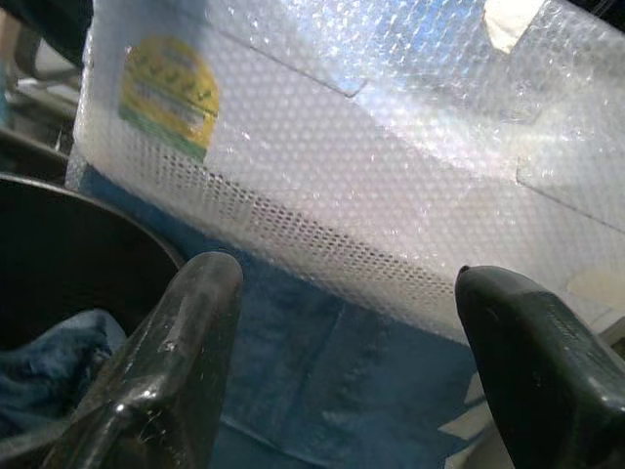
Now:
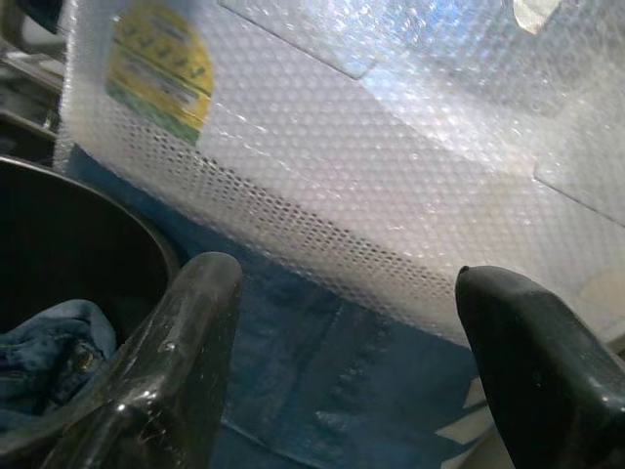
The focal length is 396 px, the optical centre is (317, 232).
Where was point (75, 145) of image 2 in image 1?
[88, 165]
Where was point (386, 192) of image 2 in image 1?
[381, 199]
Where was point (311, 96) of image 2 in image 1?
[309, 113]
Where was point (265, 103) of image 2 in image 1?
[267, 121]
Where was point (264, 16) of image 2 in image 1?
[264, 43]
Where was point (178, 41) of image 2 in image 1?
[186, 68]
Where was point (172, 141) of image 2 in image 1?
[180, 158]
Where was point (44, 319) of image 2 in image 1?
[63, 330]
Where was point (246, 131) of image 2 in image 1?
[250, 147]
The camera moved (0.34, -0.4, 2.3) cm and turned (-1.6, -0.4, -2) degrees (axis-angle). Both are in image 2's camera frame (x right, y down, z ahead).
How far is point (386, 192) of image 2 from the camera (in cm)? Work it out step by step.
Same point in image 1: (381, 199)
Lens distortion: small
With the camera's turn undone = (381, 199) rotated by (1.6, 0.4, 2) degrees = (385, 190)
Parallax in y = 190 − 192 = -2 px, too small to triangulate
Estimated depth ≈ 29.9 cm
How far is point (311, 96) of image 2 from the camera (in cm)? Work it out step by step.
Same point in image 1: (309, 113)
Lens distortion: small
With the camera's turn undone = (309, 113) rotated by (1.6, 0.4, 2) degrees = (316, 101)
Parallax in x = 316 − 311 = 5 px, too small to triangulate
Estimated depth ≈ 27.0 cm
